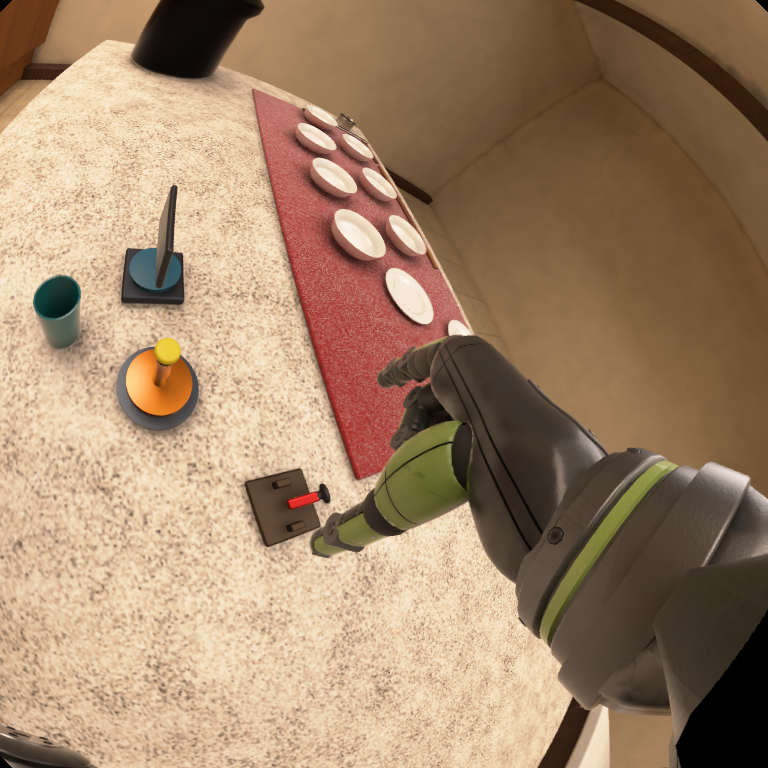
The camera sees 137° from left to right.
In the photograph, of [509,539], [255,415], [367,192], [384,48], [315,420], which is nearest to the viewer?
[509,539]

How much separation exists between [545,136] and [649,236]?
220.3cm

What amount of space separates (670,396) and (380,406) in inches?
161.99

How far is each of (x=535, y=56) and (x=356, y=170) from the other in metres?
4.261

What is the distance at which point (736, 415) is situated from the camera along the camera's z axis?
2177 mm

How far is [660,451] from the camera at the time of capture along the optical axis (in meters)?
2.917

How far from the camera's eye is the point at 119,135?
41.9 centimetres

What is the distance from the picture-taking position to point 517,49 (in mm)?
2249

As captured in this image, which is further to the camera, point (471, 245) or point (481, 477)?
point (471, 245)

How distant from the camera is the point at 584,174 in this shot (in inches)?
126.37

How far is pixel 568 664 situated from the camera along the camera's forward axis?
3.8cm

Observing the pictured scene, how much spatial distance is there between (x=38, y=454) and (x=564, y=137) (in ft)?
18.797

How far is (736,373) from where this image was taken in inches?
85.45

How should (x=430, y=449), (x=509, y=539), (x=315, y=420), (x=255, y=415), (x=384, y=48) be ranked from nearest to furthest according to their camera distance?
(x=509, y=539), (x=430, y=449), (x=255, y=415), (x=315, y=420), (x=384, y=48)

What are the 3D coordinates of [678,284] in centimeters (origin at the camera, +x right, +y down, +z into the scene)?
(359.3, -121.4, 263.0)

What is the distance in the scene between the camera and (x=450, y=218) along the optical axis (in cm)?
474.5

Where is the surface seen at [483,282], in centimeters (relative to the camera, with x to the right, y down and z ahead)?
(148.3, -151.3, 449.0)

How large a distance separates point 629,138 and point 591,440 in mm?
5442

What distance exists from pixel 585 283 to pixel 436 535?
13.574ft

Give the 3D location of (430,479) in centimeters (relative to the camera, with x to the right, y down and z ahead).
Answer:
(1.5, 3.0, 9.7)

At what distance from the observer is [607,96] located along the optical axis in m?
2.590

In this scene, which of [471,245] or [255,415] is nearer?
[255,415]
